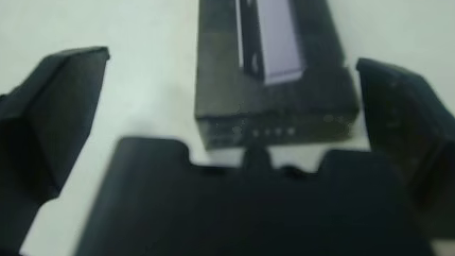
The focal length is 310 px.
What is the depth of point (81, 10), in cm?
17.0
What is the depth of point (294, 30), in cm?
11.9
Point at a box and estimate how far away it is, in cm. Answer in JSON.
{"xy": [275, 84], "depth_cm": 10.4}
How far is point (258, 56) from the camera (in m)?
0.112
